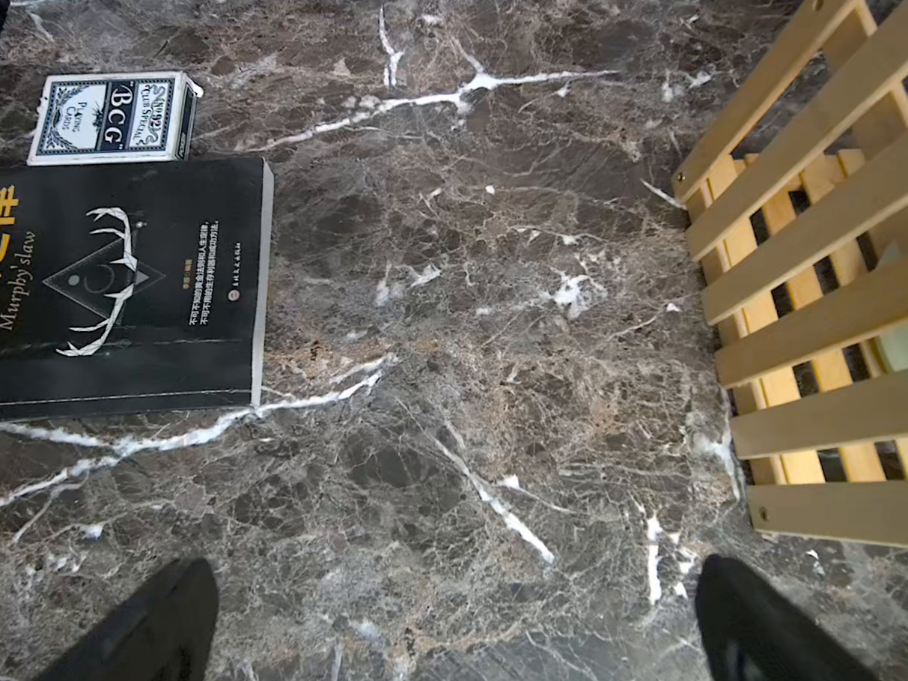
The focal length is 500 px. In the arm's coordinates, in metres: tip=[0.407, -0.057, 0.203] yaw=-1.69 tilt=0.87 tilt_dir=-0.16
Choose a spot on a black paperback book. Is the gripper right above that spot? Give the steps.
Black paperback book: pixel (78, 294)
Where the gripper would land: (439, 544)
Error right in the image: about -0.208 m
Error up in the image: about 0.124 m
Image right, in the arm's axes = (cos(yaw), sin(yaw)) = (cos(-1.69), sin(-1.69)) = (-0.119, -0.993)
Image up, in the arm's axes = (-sin(yaw), cos(yaw)) = (0.993, -0.119)
Move = error right * image right + error up * image up = -0.208 * (-0.119, -0.993) + 0.124 * (0.993, -0.119) = (0.148, 0.192) m
New position = tip + move = (0.407, -0.057) + (0.148, 0.192) = (0.555, 0.135) m
Length of the move = sqrt(0.148^2 + 0.192^2) = 0.242 m
Lined up (within 0.02 m)? 0.242 >= 0.02, so no
